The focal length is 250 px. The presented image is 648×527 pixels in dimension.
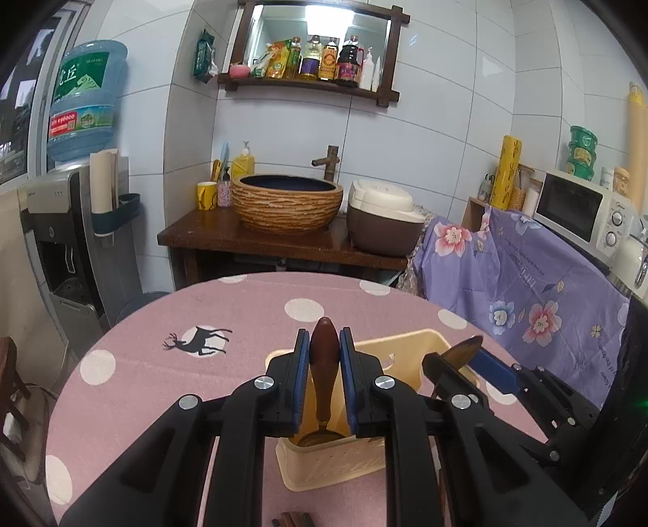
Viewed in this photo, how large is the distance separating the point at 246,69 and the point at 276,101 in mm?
206

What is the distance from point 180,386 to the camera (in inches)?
10.11

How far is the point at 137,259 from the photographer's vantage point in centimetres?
74.6

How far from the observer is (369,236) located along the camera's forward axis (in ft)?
2.243

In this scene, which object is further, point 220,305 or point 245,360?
point 220,305

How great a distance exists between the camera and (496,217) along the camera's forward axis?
884 mm

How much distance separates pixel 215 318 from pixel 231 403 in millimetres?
355

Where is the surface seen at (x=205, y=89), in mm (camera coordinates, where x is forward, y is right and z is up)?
(695, -468, 716)

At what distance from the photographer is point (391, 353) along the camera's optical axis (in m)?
0.188

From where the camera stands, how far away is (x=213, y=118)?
86.0cm

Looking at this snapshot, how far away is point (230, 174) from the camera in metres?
0.938

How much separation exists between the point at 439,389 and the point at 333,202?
0.688 m

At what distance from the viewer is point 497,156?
0.983m

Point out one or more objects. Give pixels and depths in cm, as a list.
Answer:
- ladle-type spoon [323, 367]: 11.6 cm
- cream plastic utensil basket [409, 345]: 19.2 cm

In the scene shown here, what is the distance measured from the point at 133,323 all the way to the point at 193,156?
728 mm

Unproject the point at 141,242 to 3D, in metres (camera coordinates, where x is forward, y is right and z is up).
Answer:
(0.716, -0.663, 0.107)

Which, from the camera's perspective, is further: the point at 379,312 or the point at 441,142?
the point at 441,142

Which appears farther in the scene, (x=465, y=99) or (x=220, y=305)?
(x=465, y=99)
